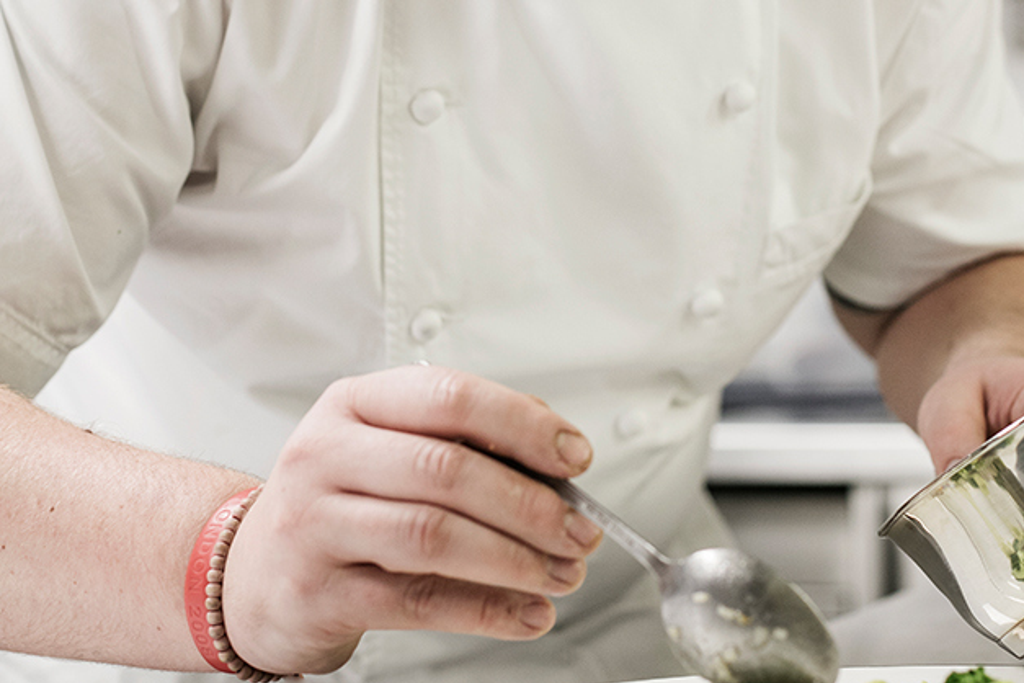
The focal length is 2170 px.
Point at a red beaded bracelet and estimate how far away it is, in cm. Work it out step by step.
Pixel: (213, 589)
Edges: (218, 670), (222, 502)
Size in the image = sqrt((222 - 218)**2 + (670 - 502)**2) = 168 px
Real size ~ 5.8 cm
Depth = focal length * real size / size in the image = 2170 * 5.8 / 168 = 74.9 cm
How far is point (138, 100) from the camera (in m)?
0.870
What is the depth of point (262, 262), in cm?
96.6
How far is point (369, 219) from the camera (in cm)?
95.5
